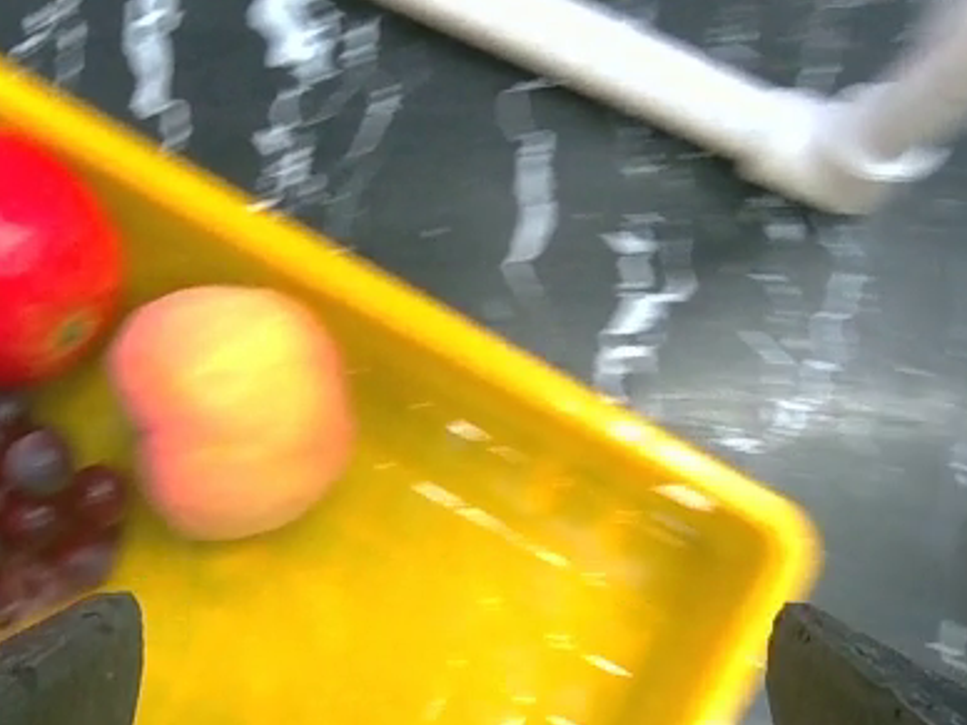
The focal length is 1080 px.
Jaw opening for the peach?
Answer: approximately 61mm
